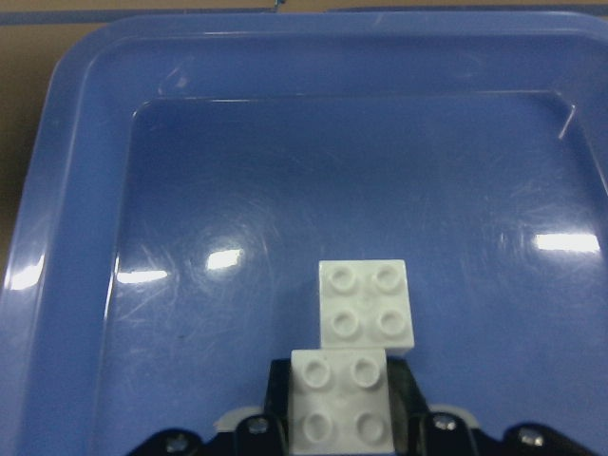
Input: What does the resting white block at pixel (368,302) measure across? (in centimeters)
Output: 3.2 cm.
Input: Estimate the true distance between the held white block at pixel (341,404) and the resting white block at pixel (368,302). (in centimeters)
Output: 3.6 cm.
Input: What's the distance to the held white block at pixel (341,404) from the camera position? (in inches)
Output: 5.6 in.
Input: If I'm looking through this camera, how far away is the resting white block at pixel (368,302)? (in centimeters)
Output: 15.7 cm.
